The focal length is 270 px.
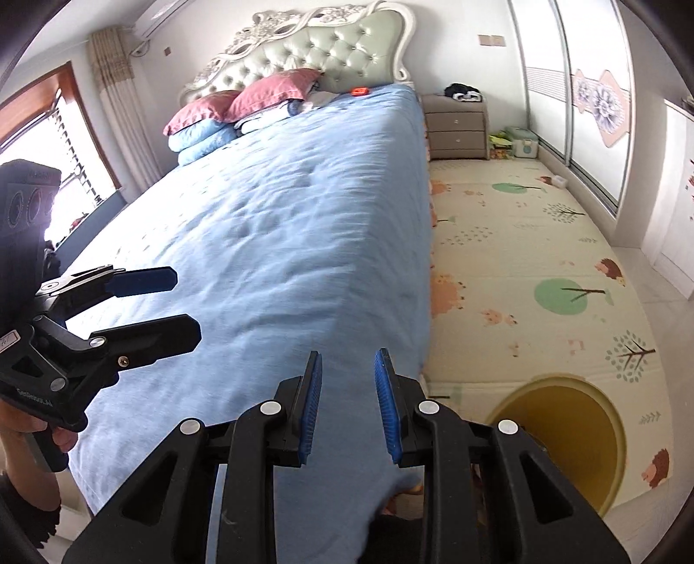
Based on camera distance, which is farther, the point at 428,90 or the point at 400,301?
the point at 428,90

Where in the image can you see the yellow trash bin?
(568, 430)

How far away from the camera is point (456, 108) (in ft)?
4.016

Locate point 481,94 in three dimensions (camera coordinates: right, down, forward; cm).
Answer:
(82.4, -119.8, 112.4)

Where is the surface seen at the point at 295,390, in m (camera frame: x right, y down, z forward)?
(-0.018, 0.036, 0.093)

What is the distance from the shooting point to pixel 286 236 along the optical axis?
260 mm

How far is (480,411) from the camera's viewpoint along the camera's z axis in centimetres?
52.8

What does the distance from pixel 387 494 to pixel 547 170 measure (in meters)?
1.852

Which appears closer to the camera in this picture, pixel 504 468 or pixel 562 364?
pixel 504 468

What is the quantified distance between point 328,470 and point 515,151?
6.584 ft

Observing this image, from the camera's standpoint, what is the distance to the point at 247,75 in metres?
1.475

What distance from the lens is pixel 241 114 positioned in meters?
1.363

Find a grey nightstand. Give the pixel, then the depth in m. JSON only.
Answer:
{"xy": [456, 126], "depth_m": 1.313}

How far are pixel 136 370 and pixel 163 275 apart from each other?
3.53 inches

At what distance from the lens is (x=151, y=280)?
0.159m

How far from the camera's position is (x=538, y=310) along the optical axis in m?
0.648

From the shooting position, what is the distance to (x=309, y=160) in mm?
446

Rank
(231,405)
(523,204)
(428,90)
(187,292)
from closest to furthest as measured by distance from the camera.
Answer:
(231,405)
(187,292)
(523,204)
(428,90)

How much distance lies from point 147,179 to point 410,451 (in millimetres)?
2695

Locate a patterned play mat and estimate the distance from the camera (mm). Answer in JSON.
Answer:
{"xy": [521, 269], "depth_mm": 767}
